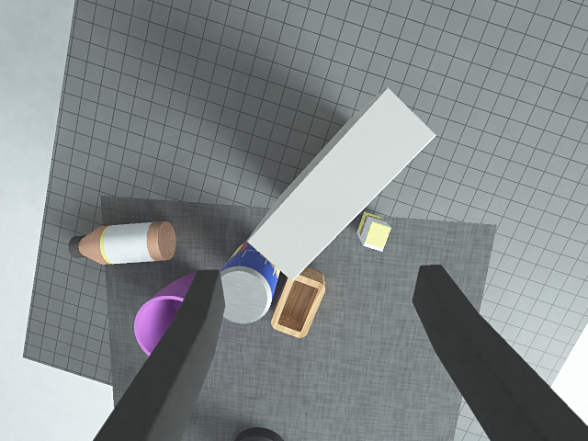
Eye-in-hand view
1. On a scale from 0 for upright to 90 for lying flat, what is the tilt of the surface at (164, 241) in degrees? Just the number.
0
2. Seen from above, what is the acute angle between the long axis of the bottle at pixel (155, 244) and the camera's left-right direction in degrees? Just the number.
5
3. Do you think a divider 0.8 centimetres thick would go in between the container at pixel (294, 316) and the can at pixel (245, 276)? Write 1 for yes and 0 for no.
1
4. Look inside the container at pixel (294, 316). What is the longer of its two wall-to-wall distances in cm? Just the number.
6.7
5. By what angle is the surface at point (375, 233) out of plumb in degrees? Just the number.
90
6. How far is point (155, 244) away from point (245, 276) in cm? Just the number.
14.7
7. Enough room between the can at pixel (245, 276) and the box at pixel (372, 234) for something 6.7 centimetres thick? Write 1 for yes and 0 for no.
1
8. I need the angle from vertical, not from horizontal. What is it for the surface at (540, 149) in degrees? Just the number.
90
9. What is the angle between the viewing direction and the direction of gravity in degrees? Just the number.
13
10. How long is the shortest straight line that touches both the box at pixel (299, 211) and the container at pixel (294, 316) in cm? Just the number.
6.8
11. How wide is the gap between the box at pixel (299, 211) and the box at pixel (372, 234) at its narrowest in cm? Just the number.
5.5
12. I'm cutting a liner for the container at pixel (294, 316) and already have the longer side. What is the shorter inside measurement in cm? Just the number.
3.4
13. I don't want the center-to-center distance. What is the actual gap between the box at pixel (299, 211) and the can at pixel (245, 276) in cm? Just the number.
5.5
